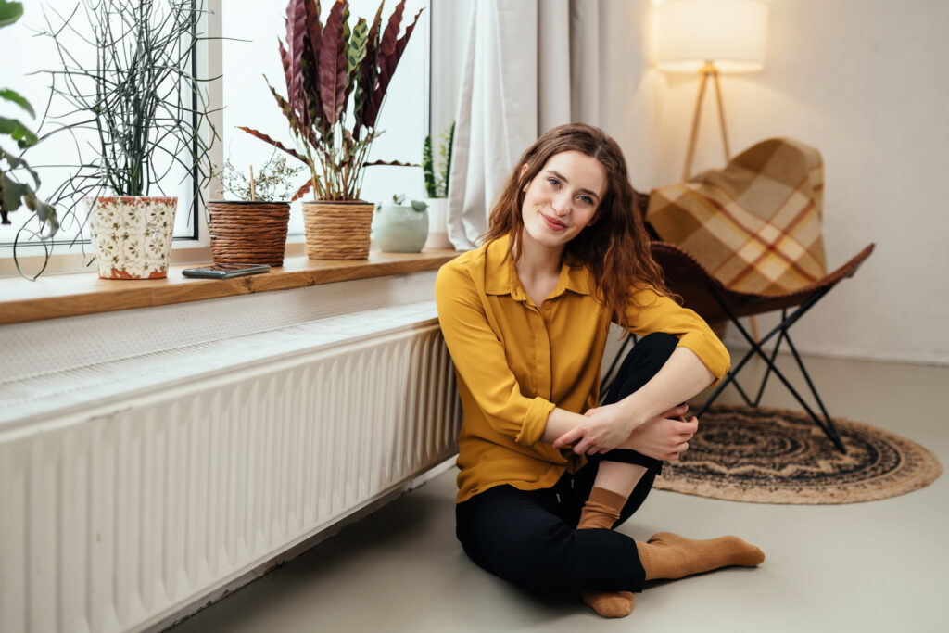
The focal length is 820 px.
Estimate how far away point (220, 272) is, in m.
1.430
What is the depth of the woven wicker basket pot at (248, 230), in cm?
154.9
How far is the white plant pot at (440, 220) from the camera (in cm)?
239.5
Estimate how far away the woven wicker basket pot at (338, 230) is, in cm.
184.2
